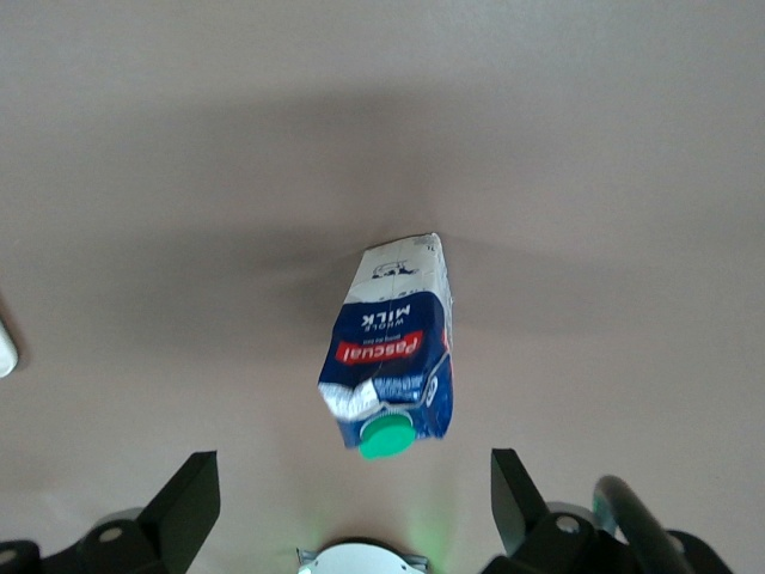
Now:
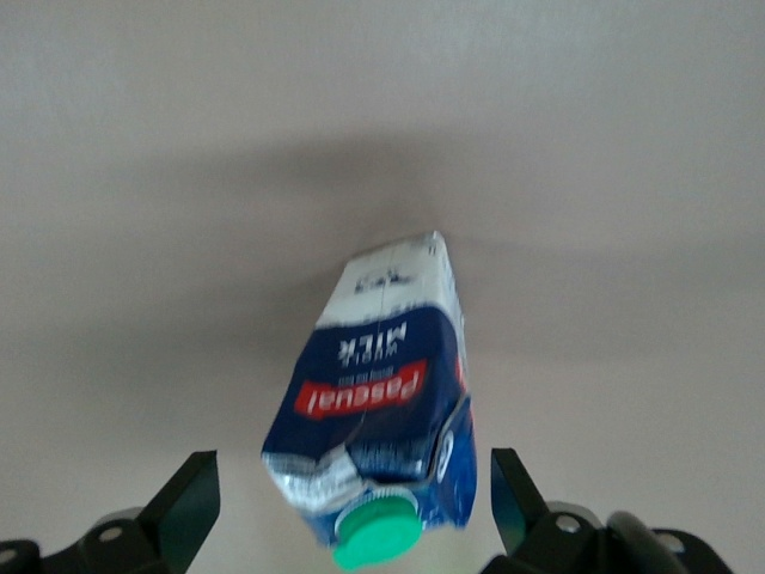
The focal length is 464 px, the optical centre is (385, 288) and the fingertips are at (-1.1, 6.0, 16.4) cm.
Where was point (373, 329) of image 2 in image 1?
[386, 307]
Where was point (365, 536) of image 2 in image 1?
[379, 437]
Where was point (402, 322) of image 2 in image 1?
[407, 304]
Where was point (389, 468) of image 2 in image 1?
[397, 395]
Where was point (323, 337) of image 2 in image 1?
[350, 310]
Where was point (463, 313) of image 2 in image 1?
[451, 296]
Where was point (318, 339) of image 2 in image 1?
[347, 311]
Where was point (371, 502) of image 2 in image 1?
[385, 416]
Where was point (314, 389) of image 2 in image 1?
[347, 346]
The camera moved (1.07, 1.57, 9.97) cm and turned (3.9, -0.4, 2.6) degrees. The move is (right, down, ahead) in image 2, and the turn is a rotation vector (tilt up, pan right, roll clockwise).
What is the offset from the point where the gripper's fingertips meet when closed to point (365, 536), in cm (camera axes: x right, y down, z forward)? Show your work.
Match in image 1: (379, 437)
Lens distortion: small
With the camera's turn undone = (379, 437) rotated by (-3.9, 0.4, -2.6) degrees = (390, 473)
Shift in y = 473 − 536 = -63 px
Pixels from centre = 473 − 288 = 185 px
Depth = (focal length × move down − pixels from centre × move ahead) ÷ shift = (464 × 1.57 − 185 × 9.97) ÷ (-63) = (728.48 − 1844.45) ÷ (-63) = -1115.97 ÷ (-63) = 17.7 cm
Right of the camera = (x − centre x) × depth ÷ focal length = (365 − 385) × 17.7 ÷ 464 = -0.8 cm
Down from the camera = (y − centre y) × depth ÷ focal length = (536 − 288) × 17.7 ÷ 464 = 9.5 cm
From the fingertips = (right, down, depth) − fingertips = (-0.8, 9.5, 17.7) − (-1.1, 6.0, 16.4) = (0.3, 3.5, 1.3) cm
Between the fingers? no
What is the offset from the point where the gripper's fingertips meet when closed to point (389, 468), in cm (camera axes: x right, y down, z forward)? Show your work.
Match in image 1: (397, 395)
Lens distortion: small
With the camera's turn undone = (397, 395) rotated by (-3.9, 0.4, -2.6) degrees = (406, 428)
Shift in y = 428 − 468 = -40 px
Pixels from centre = 428 − 288 = 140 px
Depth = (focal length × move down − pixels from centre × move ahead) ÷ shift = (464 × 1.57 − 140 × 9.97) ÷ (-40) = (728.48 − 1395.8) ÷ (-40) = -667.32 ÷ (-40) = 16.7 cm
Right of the camera = (x − centre x) × depth ÷ focal length = (389 − 385) × 16.7 ÷ 464 = 0.1 cm
Down from the camera = (y − centre y) × depth ÷ focal length = (468 − 288) × 16.7 ÷ 464 = 6.5 cm
From the fingertips = (right, down, depth) − fingertips = (0.1, 6.5, 16.7) − (-1.1, 6.0, 16.4) = (1.2, 0.5, 0.3) cm
Between the fingers? yes
